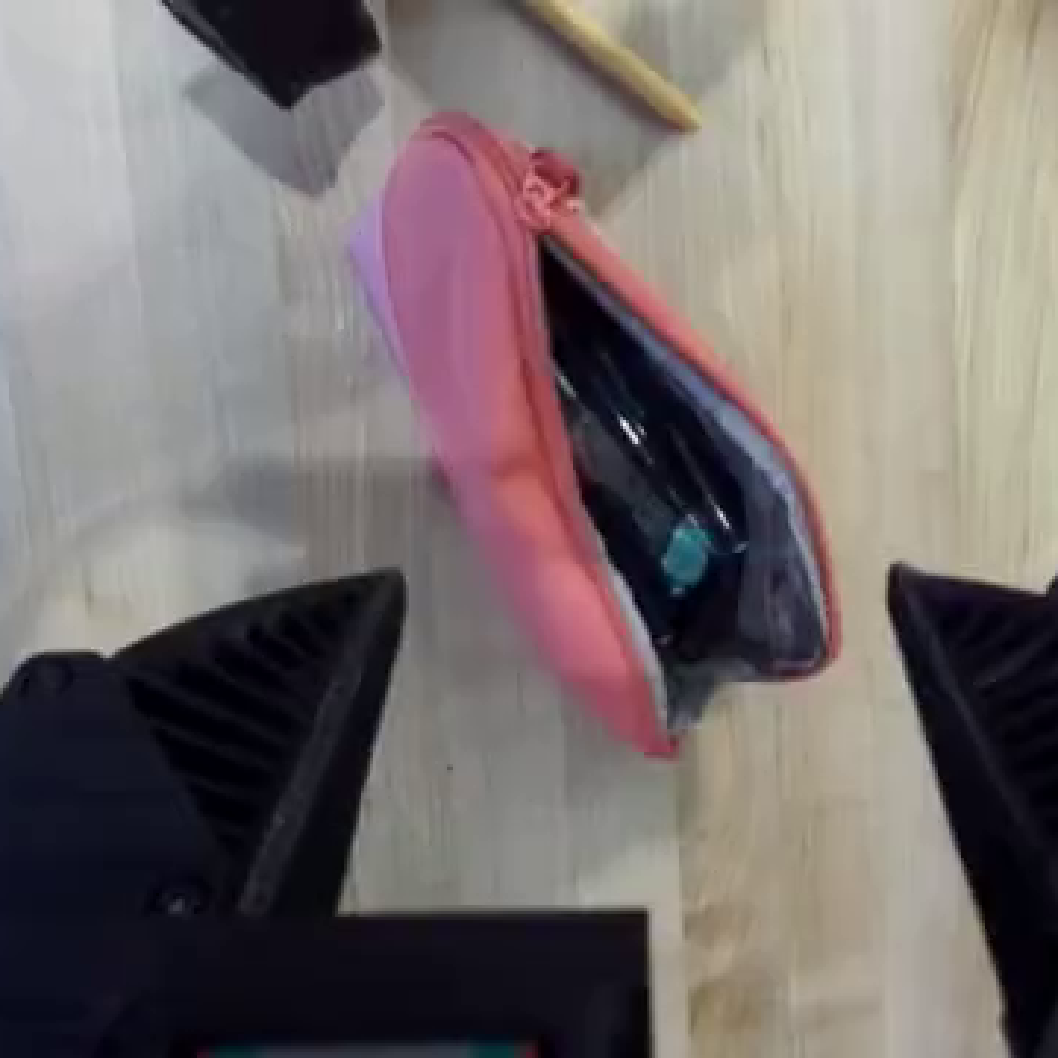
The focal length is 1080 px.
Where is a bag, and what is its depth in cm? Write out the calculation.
Pixel: (630, 489)
Opposite edges: (420, 132), (739, 681)
Apparent size = √((739 − 420)² + (681 − 132)²) = 635 px
True size ≈ 22.2 cm
Distance from the camera = focal length × true size / apparent size = 1080 × 22.2 / 635 = 37.8 cm
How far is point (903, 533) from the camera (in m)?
0.463
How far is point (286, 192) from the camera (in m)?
0.385
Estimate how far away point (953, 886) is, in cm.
48.8
